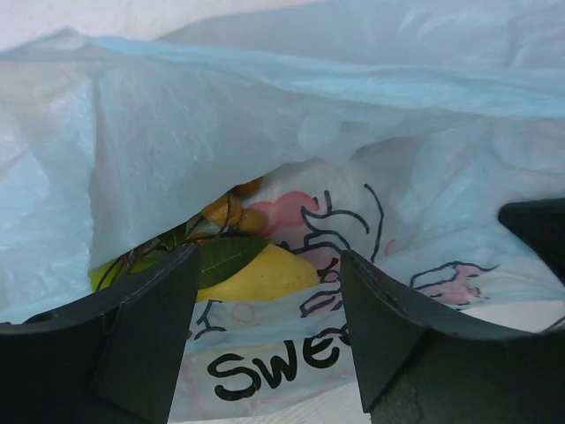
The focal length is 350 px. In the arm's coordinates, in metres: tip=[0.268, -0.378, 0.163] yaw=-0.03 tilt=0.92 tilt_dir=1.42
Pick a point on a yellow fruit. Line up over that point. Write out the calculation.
Yellow fruit: pixel (277, 273)
Going straight down, the gripper lands at: (254, 244)
Offset right in the picture ≈ 0.015 m
Offset up in the picture ≈ -0.019 m
Picture right, in the arm's axes = (cos(yaw), sin(yaw)) = (cos(-0.03), sin(-0.03)) = (1.000, -0.030)
Picture up, in the arm's axes = (-sin(yaw), cos(yaw)) = (0.030, 1.000)
Move = offset right × picture right + offset up × picture up = 0.015 × (1.000, -0.030) + (-0.019) × (0.030, 1.000) = (0.014, -0.019) m
New position = tip + move = (0.268, -0.378) + (0.014, -0.019) = (0.282, -0.397) m
Length of the move = √(0.014² + (-0.019)²) = 0.024 m
Already lined up (within 0.02 m)? 0.024 ≥ 0.02, so no
